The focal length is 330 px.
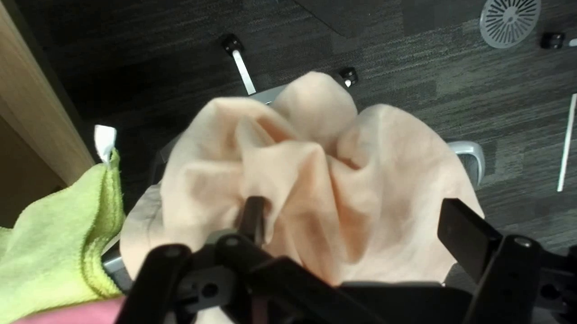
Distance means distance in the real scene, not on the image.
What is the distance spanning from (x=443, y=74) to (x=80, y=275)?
1355 millimetres

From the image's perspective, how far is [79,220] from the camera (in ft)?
0.786

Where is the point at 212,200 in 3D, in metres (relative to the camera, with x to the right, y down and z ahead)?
(-0.036, 0.017, 0.154)

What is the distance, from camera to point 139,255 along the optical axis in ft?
0.650

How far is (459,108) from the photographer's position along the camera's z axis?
4.379 ft

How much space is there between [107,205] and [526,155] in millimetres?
1690

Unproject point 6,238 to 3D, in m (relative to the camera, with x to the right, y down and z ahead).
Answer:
(-0.251, 0.066, 0.293)

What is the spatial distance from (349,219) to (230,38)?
1071mm

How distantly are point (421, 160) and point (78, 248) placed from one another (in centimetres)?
21.5

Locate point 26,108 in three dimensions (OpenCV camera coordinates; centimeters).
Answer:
(-38.5, -8.2, 48.4)

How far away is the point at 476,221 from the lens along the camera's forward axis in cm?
13.2

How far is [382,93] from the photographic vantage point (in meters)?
1.285

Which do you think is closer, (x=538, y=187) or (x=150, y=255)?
(x=150, y=255)

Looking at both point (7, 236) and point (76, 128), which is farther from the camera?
point (76, 128)

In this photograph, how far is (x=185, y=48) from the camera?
3.774 ft

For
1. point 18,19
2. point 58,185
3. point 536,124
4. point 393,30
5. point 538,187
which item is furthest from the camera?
point 538,187

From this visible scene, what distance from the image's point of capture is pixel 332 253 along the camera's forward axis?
0.154 m

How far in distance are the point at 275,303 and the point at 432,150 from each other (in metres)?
0.133

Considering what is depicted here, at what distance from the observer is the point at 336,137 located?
18.5cm

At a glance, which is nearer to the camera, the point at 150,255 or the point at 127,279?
the point at 150,255

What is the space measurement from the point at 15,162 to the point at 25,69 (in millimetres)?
133

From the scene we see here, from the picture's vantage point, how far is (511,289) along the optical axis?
0.085m

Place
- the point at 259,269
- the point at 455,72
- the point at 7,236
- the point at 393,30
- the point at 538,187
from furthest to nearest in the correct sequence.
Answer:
the point at 538,187 → the point at 455,72 → the point at 393,30 → the point at 7,236 → the point at 259,269
